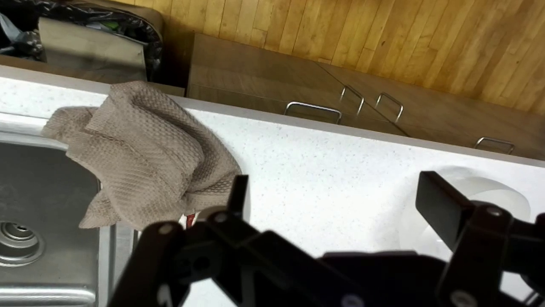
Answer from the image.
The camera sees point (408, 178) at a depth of 50.4 centimetres.
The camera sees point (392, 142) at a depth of 46.3 centimetres.
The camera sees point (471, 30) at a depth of 136.3 centimetres.
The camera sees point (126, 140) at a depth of 34.2 centimetres.
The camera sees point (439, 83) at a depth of 145.1 centimetres.
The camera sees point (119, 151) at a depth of 34.8 centimetres.
